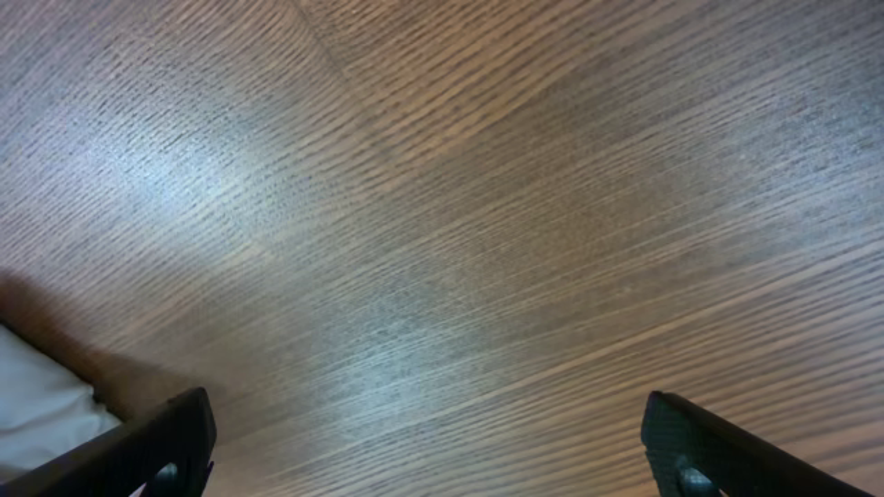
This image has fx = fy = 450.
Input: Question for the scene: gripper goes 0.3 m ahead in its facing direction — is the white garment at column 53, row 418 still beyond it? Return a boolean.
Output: false
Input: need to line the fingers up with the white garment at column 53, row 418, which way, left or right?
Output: left
